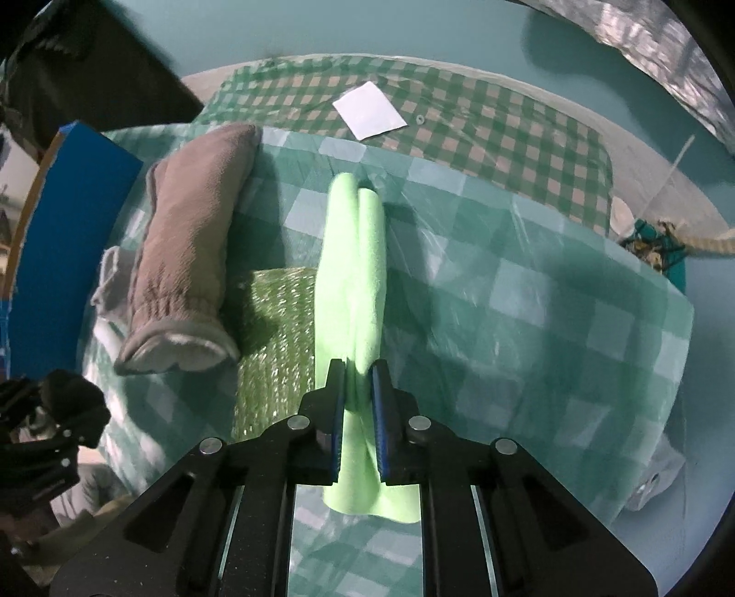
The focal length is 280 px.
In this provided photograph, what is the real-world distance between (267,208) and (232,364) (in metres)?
0.107

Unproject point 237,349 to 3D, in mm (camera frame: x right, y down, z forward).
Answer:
(-67, 30, 148)

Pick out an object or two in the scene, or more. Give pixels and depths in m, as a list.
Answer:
- folded light green cloth (353, 276): 0.132 m
- white paper sheet (370, 110): 0.539 m

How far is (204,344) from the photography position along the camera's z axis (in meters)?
0.122

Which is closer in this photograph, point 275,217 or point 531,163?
point 275,217

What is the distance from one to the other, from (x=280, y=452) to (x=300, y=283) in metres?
0.099

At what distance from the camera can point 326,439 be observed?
7.3cm

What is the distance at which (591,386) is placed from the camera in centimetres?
11.7

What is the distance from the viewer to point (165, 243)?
0.411 feet

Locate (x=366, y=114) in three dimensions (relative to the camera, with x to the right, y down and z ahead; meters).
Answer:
(0.023, -0.408, 0.539)

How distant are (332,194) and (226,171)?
0.239 feet

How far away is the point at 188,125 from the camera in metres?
0.223

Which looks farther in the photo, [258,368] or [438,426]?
[258,368]

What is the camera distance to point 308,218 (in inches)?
6.75

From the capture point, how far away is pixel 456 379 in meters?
0.138

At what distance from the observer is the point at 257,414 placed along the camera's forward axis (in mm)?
143

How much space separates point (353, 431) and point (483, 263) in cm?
10.9

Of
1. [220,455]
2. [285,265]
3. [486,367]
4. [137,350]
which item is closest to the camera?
[220,455]
